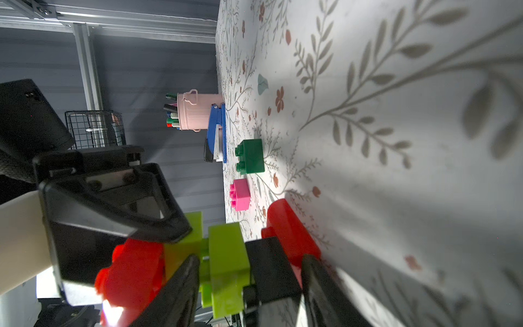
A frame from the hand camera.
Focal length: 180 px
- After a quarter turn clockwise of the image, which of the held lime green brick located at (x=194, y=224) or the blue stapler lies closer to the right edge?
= the blue stapler
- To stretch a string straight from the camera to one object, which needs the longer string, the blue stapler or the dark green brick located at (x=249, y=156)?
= the blue stapler
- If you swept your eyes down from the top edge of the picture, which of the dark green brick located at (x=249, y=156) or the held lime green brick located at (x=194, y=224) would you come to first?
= the dark green brick
